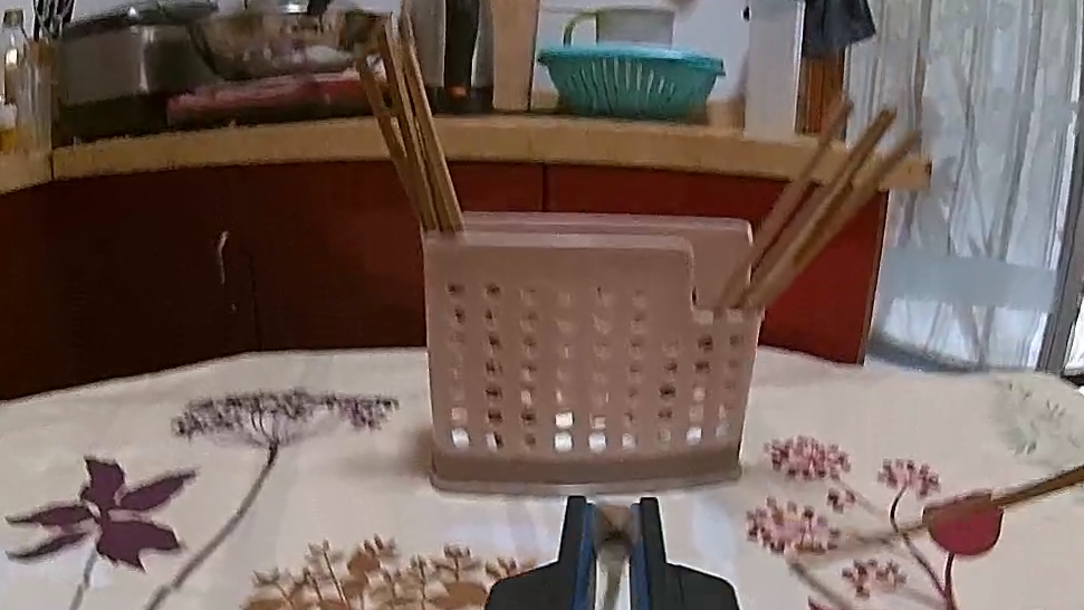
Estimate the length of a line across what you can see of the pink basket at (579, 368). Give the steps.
True size: about 17.8 cm
Opposite edges: (428, 353), (755, 353)
Size in the image = 755 - 428 = 327 px
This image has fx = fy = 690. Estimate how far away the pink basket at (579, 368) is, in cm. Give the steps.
Distance = focal length * true size / size in the image = 690 * 17.8 / 327 = 37.6 cm
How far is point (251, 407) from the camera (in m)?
0.46
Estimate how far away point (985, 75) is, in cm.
132.7
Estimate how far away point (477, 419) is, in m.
0.37
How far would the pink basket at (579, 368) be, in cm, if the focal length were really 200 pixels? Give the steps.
Distance = focal length * true size / size in the image = 200 * 17.8 / 327 = 10.9 cm
